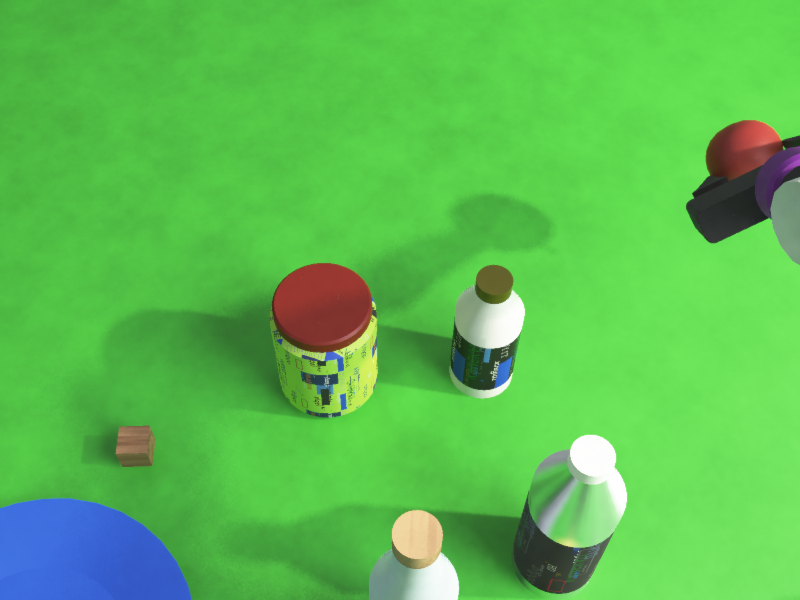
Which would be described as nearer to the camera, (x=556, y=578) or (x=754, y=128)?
(x=556, y=578)

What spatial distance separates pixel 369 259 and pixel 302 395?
18.7cm

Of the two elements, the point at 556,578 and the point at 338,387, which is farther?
the point at 338,387

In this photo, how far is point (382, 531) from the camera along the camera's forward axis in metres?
0.823

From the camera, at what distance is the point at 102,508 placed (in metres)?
0.815

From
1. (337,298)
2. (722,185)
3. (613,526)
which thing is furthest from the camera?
(337,298)

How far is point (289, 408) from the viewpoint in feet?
2.913

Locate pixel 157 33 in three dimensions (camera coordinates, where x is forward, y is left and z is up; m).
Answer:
(1.169, 0.287, 0.315)

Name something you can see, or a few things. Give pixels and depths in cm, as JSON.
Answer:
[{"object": "bottle", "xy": [568, 518], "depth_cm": 67.6}]

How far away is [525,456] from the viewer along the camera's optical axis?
0.864m

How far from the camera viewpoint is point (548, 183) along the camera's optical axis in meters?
1.043

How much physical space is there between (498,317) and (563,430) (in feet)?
0.463

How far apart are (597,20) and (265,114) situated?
1.376 ft

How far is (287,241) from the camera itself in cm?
99.5

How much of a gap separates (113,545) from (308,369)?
0.696 feet

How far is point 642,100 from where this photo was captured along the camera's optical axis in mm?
1115

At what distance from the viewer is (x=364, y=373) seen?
844mm

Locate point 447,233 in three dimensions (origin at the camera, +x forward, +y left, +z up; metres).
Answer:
(1.003, -0.048, 0.067)
